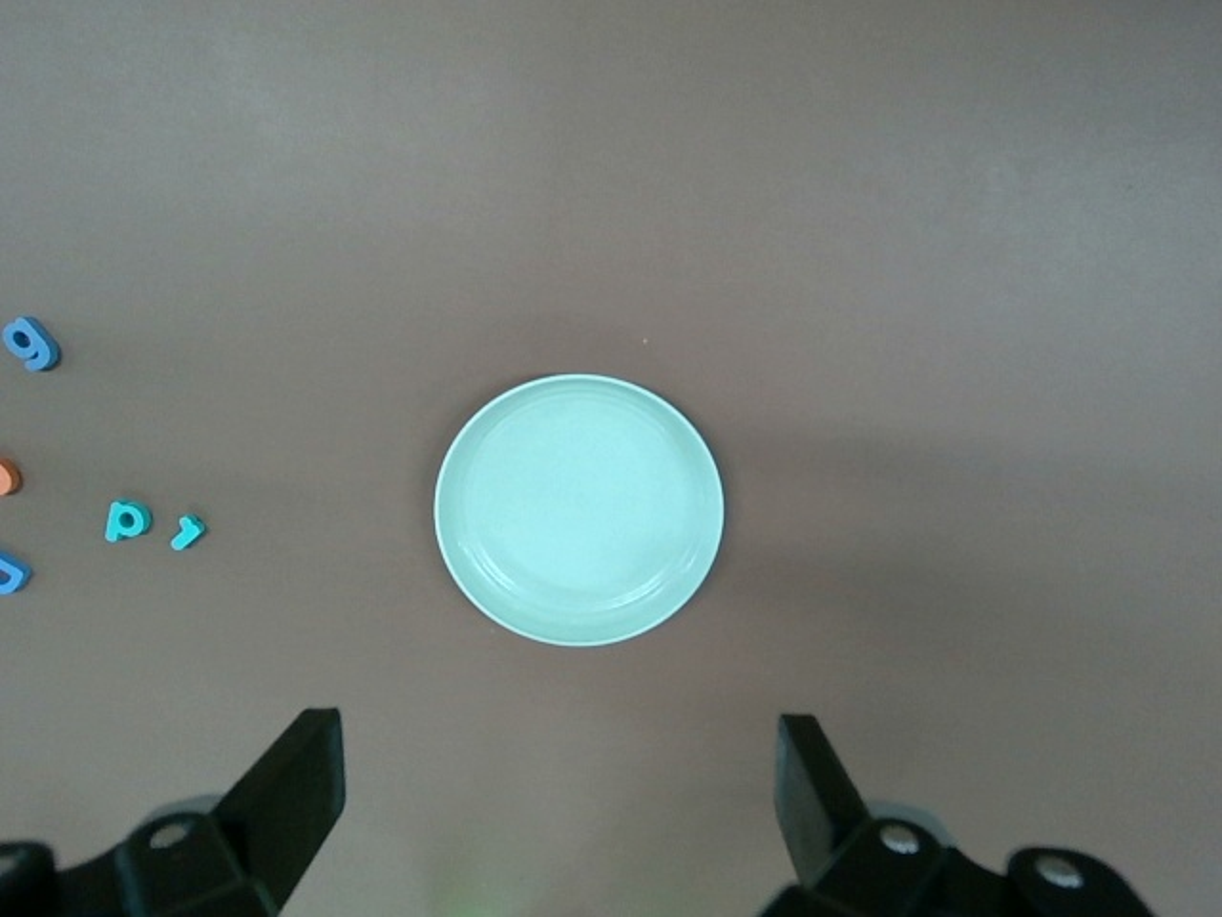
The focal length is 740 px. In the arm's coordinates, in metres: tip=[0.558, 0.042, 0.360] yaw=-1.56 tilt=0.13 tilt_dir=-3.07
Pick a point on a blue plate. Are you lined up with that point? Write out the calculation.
Blue plate: pixel (579, 511)
Going straight down, the gripper lands at: (589, 421)
Error right in the image ≈ -0.009 m
Error up in the image ≈ -0.066 m
Image right, in the arm's axes = (cos(yaw), sin(yaw)) = (cos(-1.56), sin(-1.56)) = (0.011, -1.000)
Image up, in the arm's axes = (-sin(yaw), cos(yaw)) = (1.000, 0.011)
Move = error right × image right + error up × image up = -0.009 × (0.011, -1.000) + (-0.066) × (1.000, 0.011) = (-0.066, 0.008) m
Target = tip + move = (0.558, 0.042) + (-0.066, 0.008) = (0.492, 0.050) m
Distance to move = √((-0.066)² + 0.008²) = 0.066 m
Lined up (within 0.02 m)? 0.066 ≥ 0.02, so no
